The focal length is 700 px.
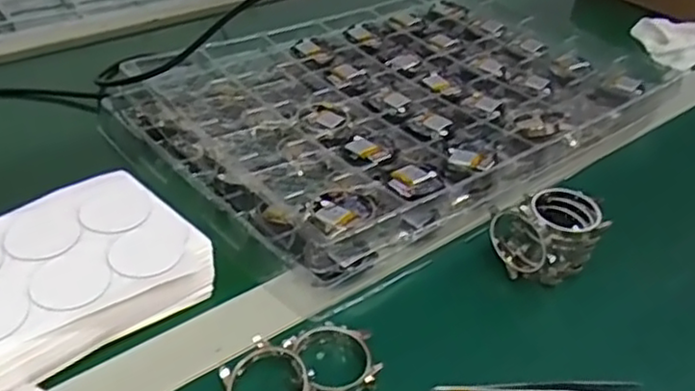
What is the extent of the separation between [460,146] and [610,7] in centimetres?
51.1

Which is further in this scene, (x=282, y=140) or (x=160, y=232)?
(x=282, y=140)

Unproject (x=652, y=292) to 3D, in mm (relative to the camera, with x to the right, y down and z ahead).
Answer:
(293, 93, 678)

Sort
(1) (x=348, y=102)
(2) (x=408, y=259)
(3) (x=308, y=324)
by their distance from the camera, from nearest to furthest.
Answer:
(3) (x=308, y=324)
(2) (x=408, y=259)
(1) (x=348, y=102)

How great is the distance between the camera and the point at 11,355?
0.36m

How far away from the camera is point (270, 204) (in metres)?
0.50

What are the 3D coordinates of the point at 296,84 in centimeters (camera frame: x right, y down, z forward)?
(-4.8, -10.6, 66.3)

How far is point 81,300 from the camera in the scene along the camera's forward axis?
1.277 ft

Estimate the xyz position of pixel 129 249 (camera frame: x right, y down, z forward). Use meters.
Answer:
(-0.132, 0.033, 0.421)

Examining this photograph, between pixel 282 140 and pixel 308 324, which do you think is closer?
pixel 308 324

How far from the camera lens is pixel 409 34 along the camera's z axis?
732 millimetres

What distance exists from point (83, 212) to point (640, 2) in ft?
2.61

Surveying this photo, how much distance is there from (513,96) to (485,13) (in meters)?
0.19

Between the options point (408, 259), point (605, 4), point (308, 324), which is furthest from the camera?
point (605, 4)

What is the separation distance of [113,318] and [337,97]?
0.984ft

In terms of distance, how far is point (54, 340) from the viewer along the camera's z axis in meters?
0.38

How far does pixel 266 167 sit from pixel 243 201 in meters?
0.06

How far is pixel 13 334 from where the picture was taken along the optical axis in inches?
14.50

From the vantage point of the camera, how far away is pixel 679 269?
664 millimetres

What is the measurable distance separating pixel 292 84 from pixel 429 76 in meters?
0.13

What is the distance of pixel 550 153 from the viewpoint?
577 mm

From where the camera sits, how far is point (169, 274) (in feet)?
1.37

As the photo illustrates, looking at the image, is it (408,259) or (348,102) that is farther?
(348,102)
